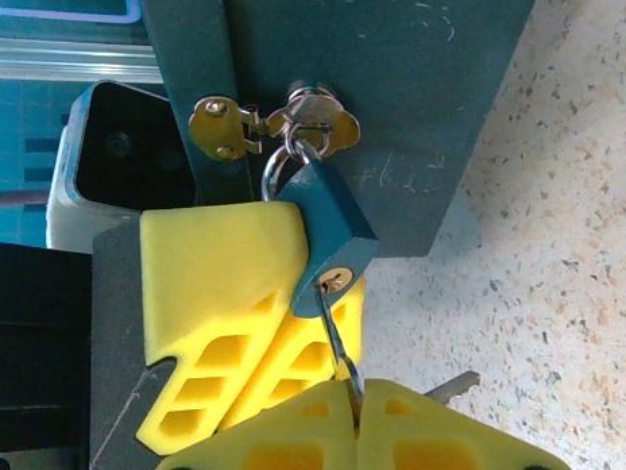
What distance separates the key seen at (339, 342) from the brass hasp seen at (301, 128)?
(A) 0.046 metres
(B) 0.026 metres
(A) 0.046 metres
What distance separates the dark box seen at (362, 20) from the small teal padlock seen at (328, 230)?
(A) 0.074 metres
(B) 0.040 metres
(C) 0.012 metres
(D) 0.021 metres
(B) 0.040 metres
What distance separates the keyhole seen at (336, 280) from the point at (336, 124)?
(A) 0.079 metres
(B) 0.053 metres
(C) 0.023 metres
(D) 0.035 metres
(D) 0.035 metres
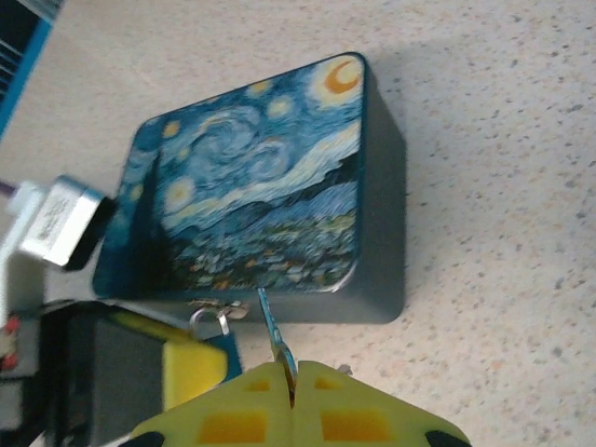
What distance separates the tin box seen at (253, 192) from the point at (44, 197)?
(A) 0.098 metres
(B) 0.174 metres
(A) 0.098 metres
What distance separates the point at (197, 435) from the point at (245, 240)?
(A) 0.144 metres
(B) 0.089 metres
(A) 0.144 metres
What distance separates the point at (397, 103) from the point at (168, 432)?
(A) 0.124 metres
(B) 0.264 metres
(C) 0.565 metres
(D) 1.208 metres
(B) 0.264 metres
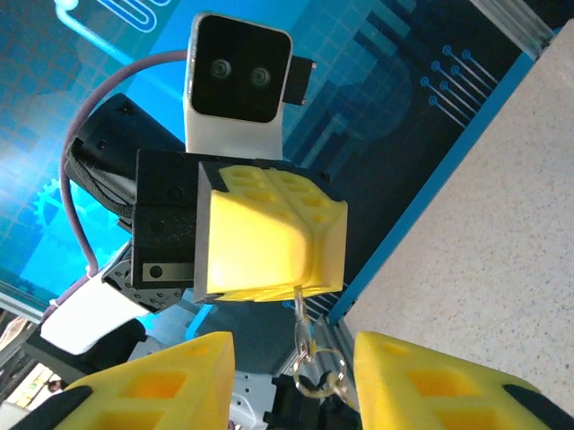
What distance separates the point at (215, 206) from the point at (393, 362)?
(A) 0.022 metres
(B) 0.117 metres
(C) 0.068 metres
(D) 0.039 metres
(C) 0.068 metres
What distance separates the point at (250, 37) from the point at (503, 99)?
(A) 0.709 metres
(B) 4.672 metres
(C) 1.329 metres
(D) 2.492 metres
(A) 0.709 metres
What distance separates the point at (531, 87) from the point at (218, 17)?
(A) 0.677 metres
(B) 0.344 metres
(A) 0.677 metres
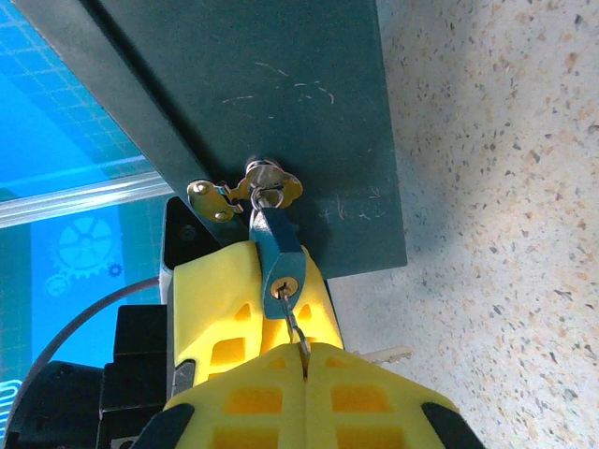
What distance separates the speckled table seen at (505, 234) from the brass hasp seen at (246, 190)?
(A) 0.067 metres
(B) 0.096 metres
(B) 0.096 metres
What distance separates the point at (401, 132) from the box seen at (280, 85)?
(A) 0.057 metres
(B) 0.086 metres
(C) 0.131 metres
(C) 0.131 metres
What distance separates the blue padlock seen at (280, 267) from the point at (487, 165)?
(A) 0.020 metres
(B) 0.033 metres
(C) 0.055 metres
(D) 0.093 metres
(D) 0.093 metres
